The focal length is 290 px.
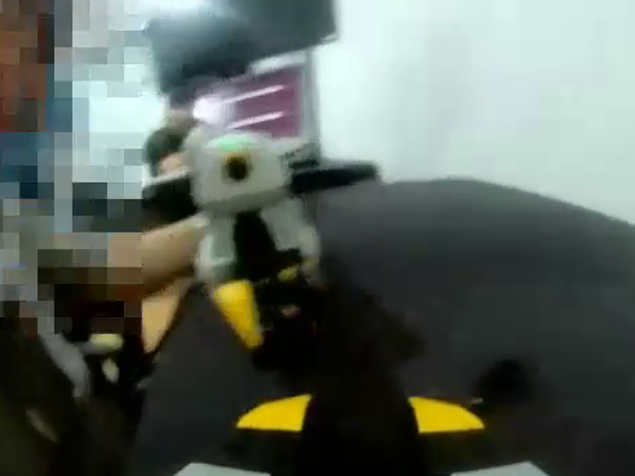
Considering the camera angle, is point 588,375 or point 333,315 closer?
point 588,375

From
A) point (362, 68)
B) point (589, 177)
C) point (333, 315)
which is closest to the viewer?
point (333, 315)

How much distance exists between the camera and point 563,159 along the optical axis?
1.501 ft

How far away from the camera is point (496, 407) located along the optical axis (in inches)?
3.87

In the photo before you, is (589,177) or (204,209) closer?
(204,209)

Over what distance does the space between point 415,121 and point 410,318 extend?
996 mm

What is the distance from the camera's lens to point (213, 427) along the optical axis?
115mm

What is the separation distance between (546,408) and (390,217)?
0.35m

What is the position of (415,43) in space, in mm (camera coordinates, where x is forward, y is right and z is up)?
(842, 314, 703)

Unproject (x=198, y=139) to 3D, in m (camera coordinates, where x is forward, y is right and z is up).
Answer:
(0.228, -0.103, 0.084)

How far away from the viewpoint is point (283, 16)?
579mm

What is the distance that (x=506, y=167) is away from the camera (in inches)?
25.38

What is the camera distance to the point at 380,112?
121.4cm

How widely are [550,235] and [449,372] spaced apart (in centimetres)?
28.3

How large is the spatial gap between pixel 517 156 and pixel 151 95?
2.62m

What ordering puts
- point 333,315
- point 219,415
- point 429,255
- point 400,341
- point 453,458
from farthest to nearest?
1. point 429,255
2. point 333,315
3. point 400,341
4. point 219,415
5. point 453,458

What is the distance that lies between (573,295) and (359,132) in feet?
4.68

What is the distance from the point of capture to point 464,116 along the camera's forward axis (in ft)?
2.45

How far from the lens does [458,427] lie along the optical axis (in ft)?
0.23

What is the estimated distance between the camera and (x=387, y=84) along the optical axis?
3.573 ft

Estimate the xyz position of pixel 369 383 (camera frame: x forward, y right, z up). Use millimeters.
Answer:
(133, 24, -72)

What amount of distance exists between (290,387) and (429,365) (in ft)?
0.24

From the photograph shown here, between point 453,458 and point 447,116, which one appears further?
point 447,116
